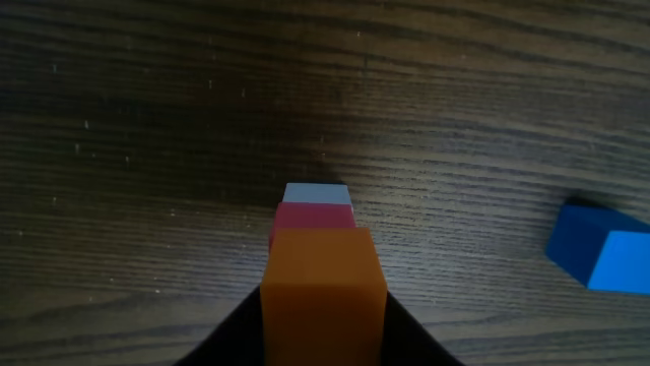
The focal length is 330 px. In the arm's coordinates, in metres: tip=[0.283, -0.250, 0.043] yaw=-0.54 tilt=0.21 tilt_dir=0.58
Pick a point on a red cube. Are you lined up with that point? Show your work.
Red cube: pixel (316, 216)
Where the gripper would land: (318, 305)
Gap right in the picture ≈ -0.001 m
Gap up in the picture ≈ 0.023 m
Picture right, in the arm's axes = (cos(yaw), sin(yaw)) = (cos(-0.54), sin(-0.54)) = (0.858, -0.514)
Picture up, in the arm's axes = (-sin(yaw), cos(yaw)) = (0.514, 0.858)
Move = gap right · picture right + gap up · picture up = -0.001 · (0.858, -0.514) + 0.023 · (0.514, 0.858) = (0.011, 0.020) m
New position = tip + move = (0.283, -0.250) + (0.011, 0.020) = (0.294, -0.230) m
Length of the move = √(0.011² + 0.020²) = 0.023 m
Lined up (within 0.02 m)? 0.023 ≥ 0.02, so no
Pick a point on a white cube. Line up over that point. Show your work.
White cube: pixel (316, 193)
Where the gripper would land: (318, 305)
Gap right in the picture ≈ 0.001 m
Gap up in the picture ≈ 0.022 m
Picture right, in the arm's axes = (cos(yaw), sin(yaw)) = (cos(-0.54), sin(-0.54)) = (0.858, -0.514)
Picture up, in the arm's axes = (-sin(yaw), cos(yaw)) = (0.514, 0.858)
Move = gap right · picture right + gap up · picture up = 0.001 · (0.858, -0.514) + 0.022 · (0.514, 0.858) = (0.012, 0.018) m
New position = tip + move = (0.283, -0.250) + (0.012, 0.018) = (0.295, -0.232) m
Length of the move = √(0.012² + 0.018²) = 0.022 m
Lined up before moving (within 0.02 m)? 0.022 ≥ 0.02, so no
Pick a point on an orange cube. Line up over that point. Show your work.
Orange cube: pixel (324, 295)
Where the gripper would land: (318, 305)
Gap right in the picture ≈ 0.000 m
Gap up in the picture ≈ 0.020 m
Picture right, in the arm's axes = (cos(yaw), sin(yaw)) = (cos(-0.54), sin(-0.54)) = (0.858, -0.514)
Picture up, in the arm's axes = (-sin(yaw), cos(yaw)) = (0.514, 0.858)
Move = gap right · picture right + gap up · picture up = 0.000 · (0.858, -0.514) + 0.020 · (0.514, 0.858) = (0.010, 0.017) m
New position = tip + move = (0.283, -0.250) + (0.010, 0.017) = (0.293, -0.233) m
Length of the move = √(0.010² + 0.017²) = 0.01972 m
Lined up before moving (within 0.02 m)? 0.01972 < 0.02, so yes
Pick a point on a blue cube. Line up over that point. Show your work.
Blue cube: pixel (601, 247)
Where the gripper would land: (318, 305)
Gap right in the picture ≈ 0.108 m
Gap up in the picture ≈ 0.004 m
Picture right, in the arm's axes = (cos(yaw), sin(yaw)) = (cos(-0.54), sin(-0.54)) = (0.858, -0.514)
Picture up, in the arm's axes = (-sin(yaw), cos(yaw)) = (0.514, 0.858)
Move = gap right · picture right + gap up · picture up = 0.108 · (0.858, -0.514) + 0.004 · (0.514, 0.858) = (0.095, -0.052) m
New position = tip + move = (0.283, -0.250) + (0.095, -0.052) = (0.378, -0.302) m
Length of the move = √(0.095² + (-0.052)²) = 0.108 m
Lined up before moving (within 0.02 m)? 0.108 ≥ 0.02, so no
